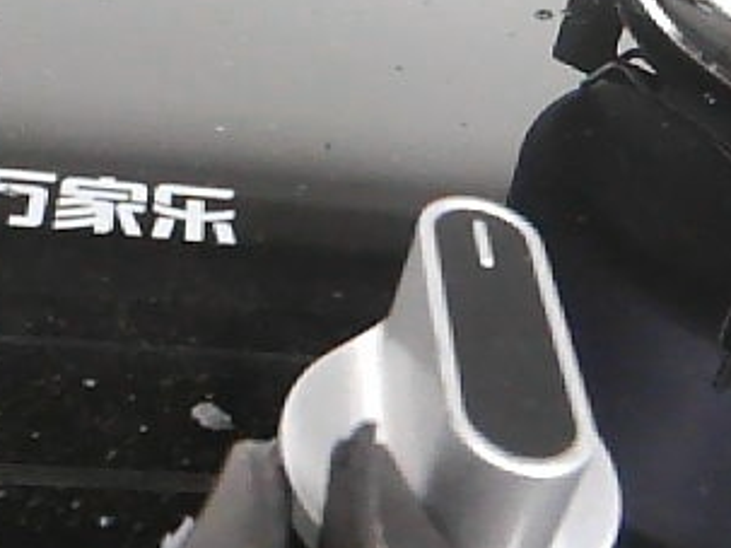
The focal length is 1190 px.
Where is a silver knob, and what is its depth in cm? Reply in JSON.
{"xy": [464, 382], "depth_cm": 12.2}
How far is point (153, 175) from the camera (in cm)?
22.6
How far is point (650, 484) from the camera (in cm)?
17.9
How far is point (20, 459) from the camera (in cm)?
16.6
